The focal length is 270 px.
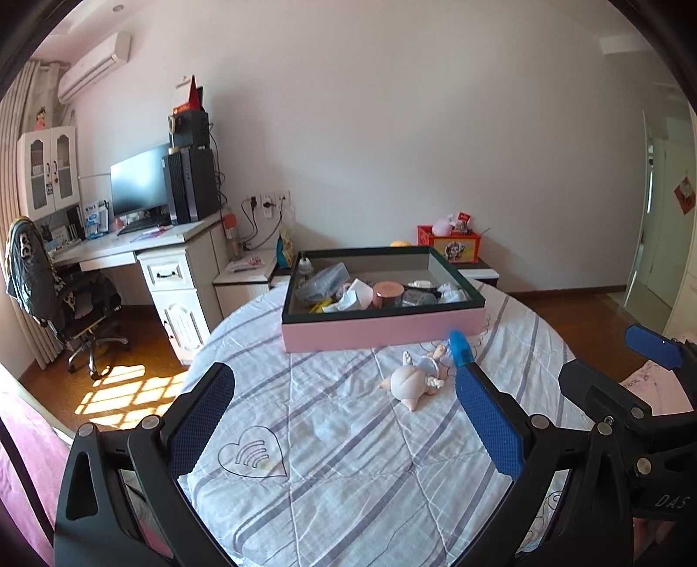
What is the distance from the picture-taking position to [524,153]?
1296mm

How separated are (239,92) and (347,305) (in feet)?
4.915

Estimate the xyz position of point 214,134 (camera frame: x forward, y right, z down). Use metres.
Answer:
(1.241, -0.744, -0.881)

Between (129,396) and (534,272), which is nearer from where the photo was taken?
(129,396)

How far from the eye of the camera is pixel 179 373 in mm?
1225

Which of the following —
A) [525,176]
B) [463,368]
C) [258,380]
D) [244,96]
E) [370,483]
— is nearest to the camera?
[463,368]

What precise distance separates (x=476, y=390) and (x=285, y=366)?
0.272m

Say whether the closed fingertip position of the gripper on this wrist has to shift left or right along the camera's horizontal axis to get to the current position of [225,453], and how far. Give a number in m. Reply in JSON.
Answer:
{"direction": "left", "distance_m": 0.112}

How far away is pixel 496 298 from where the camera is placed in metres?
0.442

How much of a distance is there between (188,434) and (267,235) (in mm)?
1529

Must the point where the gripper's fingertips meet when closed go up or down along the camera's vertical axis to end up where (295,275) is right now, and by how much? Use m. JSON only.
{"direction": "up", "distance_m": 0.054}

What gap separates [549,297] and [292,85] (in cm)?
241.0

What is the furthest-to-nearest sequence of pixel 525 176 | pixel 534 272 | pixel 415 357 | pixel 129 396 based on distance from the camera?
1. pixel 534 272
2. pixel 525 176
3. pixel 129 396
4. pixel 415 357

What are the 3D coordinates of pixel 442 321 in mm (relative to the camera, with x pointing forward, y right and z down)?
(343, 134, 46)

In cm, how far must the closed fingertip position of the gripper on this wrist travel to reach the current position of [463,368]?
5.9

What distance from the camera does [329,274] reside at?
17.57 inches

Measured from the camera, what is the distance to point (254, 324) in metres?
0.401

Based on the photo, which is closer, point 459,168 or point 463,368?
point 463,368

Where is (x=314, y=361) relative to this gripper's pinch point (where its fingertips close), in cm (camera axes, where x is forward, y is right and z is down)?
(20.1, -3.5, 6.0)

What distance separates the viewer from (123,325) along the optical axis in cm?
159.4

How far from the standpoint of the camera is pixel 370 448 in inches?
8.46

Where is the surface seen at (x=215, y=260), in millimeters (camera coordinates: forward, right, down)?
(1261, -651, -139)

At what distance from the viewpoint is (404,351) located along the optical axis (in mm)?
343

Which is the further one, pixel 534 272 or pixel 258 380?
pixel 534 272

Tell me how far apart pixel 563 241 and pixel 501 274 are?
672 mm

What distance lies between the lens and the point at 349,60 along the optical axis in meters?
1.092

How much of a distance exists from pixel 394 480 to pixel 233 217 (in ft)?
4.857
